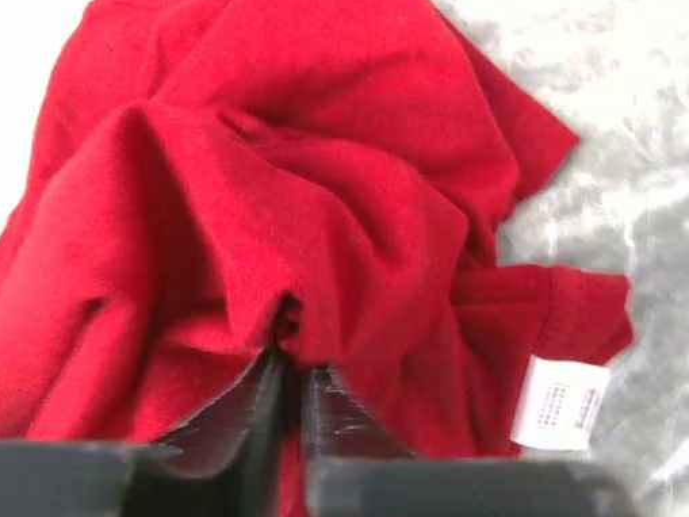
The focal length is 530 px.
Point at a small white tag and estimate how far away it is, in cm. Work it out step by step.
Position in the image: (562, 391)
Edges: (549, 449), (571, 361)
Size in pixels = sqrt((571 - 549)^2 + (449 - 361)^2) = 91 px
Real size ≈ 2.7 cm
Depth = focal length * real size / size in pixels = 530 * 2.7 / 91 = 15.7 cm
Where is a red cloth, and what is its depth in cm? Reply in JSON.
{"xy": [264, 134], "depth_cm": 16.8}
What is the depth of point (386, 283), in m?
0.143
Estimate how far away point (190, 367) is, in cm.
14.7
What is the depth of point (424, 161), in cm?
17.0
